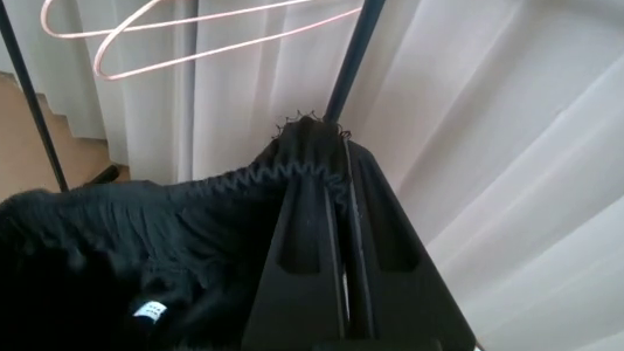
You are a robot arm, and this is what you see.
the point at (524,27)-to-point at (532,276) depth gap ... 22.3 centimetres
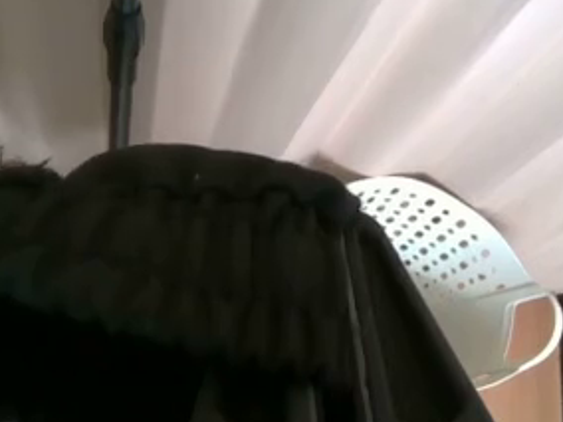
the point at (250,111)-to-point at (550,218) depth gap ... 15.8 centimetres
